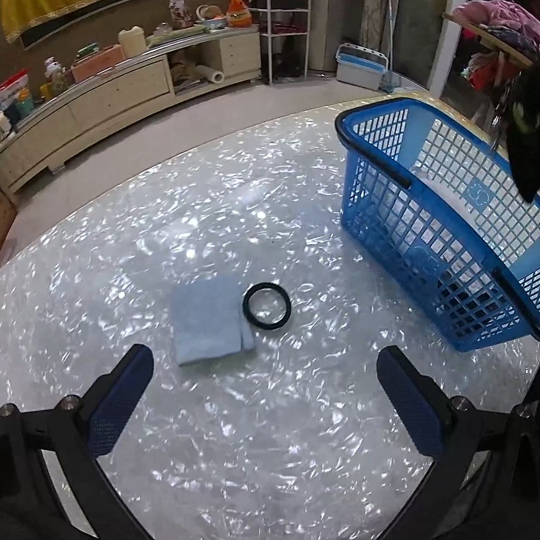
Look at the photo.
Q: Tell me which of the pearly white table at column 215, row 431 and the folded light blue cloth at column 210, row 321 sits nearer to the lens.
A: the pearly white table
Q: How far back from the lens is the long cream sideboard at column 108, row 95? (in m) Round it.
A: 0.96 meters
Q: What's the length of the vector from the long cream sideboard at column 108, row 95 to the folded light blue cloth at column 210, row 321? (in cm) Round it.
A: 139 centimeters
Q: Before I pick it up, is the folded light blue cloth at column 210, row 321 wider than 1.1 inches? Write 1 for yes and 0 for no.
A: 1
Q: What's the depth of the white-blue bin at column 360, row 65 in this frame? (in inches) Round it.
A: 51 inches
